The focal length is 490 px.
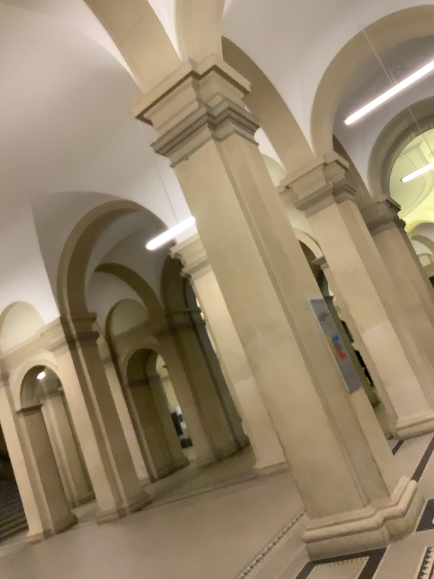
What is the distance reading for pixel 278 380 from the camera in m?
4.43

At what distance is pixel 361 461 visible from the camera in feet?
13.8

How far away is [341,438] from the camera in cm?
422

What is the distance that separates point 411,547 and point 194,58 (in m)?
4.73

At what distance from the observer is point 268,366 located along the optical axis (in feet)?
14.7

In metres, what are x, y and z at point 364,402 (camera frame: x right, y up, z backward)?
(1.39, -1.12, -4.57)

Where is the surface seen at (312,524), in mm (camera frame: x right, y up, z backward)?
(837, -2101, -4234)

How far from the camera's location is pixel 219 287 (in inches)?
190

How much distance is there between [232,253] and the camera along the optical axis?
4.72m

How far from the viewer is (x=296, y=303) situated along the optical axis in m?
4.52

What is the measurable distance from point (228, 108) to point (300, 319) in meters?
2.27

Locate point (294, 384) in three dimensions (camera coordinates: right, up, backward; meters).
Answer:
(0.70, -0.91, -4.36)

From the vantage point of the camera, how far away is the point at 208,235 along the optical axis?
4.87m

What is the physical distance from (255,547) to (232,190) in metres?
3.56

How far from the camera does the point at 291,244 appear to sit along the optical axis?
15.9 ft
